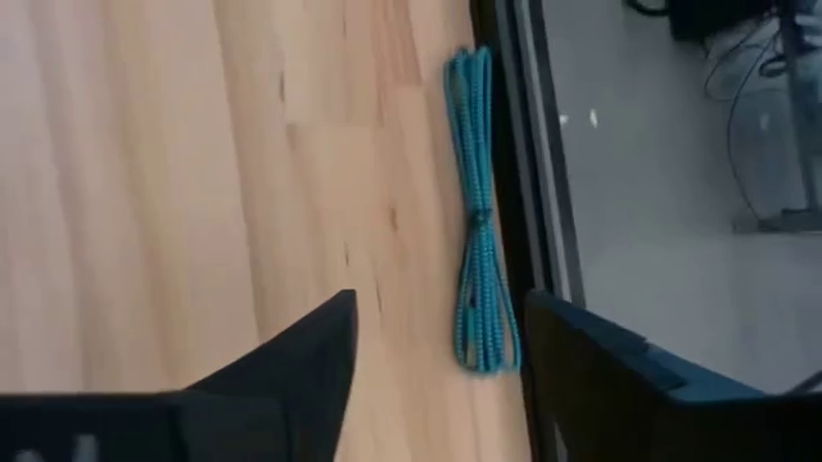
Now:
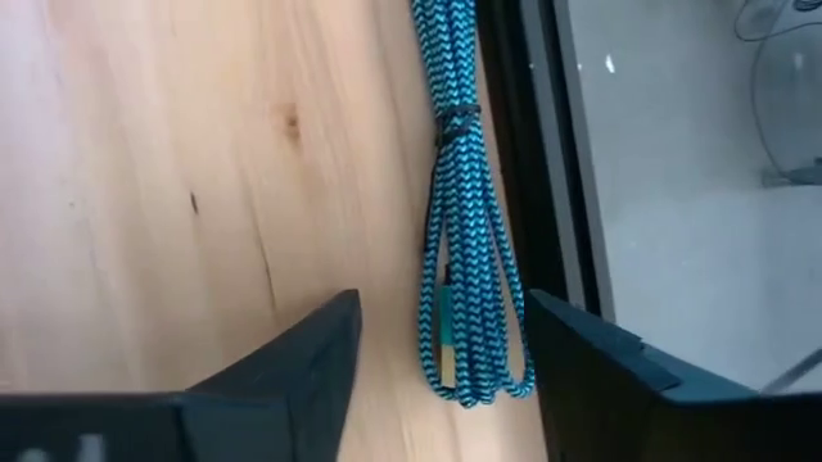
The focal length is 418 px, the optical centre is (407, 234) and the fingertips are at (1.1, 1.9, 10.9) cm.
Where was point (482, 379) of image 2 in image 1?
[490, 361]
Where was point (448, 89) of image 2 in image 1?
[476, 195]
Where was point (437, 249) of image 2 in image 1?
[467, 287]
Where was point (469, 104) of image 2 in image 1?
[487, 206]
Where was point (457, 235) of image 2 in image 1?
[479, 281]
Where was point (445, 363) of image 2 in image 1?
[469, 351]
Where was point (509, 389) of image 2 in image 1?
[505, 368]
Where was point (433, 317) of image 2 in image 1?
[463, 326]
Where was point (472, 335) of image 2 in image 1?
[485, 336]
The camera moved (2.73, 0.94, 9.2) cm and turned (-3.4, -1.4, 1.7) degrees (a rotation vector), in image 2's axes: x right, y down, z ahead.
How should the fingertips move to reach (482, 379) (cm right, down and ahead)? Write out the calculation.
Match in image 1: (490, 361)
Lens distortion: small
Corrected for the turn = (490, 361) rotated by (3.4, 1.4, -1.7) degrees = (503, 332)
Parallax in y = 332 - 379 = -47 px
Pixels from centre = 332 - 234 = 98 px
Depth = (focal length * move down - pixels from centre * move ahead) / parallax = (418 * 0.94 - 98 * 9.2) / (-47) = (392.92 - 901.6) / (-47) = -508.68 / (-47) = 10.8 cm
Right of the camera = (x - centre x) * depth / focal length = (482 - 407) * 10.8 / 418 = 1.9 cm
Down from the camera = (y - centre y) * depth / focal length = (379 - 234) * 10.8 / 418 = 3.7 cm
Offset = (right, down, depth) - fingertips = (1.9, 3.7, 10.8) - (1.1, 1.9, 10.9) = (0.8, 1.8, -0.1) cm
Between the fingers? maybe
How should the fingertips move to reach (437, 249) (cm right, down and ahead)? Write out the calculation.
Match in image 1: (467, 287)
Lens distortion: small
Corrected for the turn = (467, 287) rotated by (3.4, 1.4, -1.7) degrees = (478, 260)
Parallax in x = 478 - 437 = 41 px
Pixels from centre = 478 - 407 = 71 px
Depth = (focal length * move right - pixels from centre * move ahead) / parallax = (418 * 2.73 - 71 * 9.2) / 41 = (1141.14 - 653.2) / 41 = 487.94 / 41 = 11.9 cm
Right of the camera = (x - centre x) * depth / focal length = (437 - 407) * 11.9 / 418 = 0.9 cm
Down from the camera = (y - centre y) * depth / focal length = (249 - 234) * 11.9 / 418 = 0.4 cm
Offset = (right, down, depth) - fingertips = (0.9, 0.4, 11.9) - (1.1, 1.9, 10.9) = (-0.2, -1.5, 1.0) cm
Between the fingers? maybe
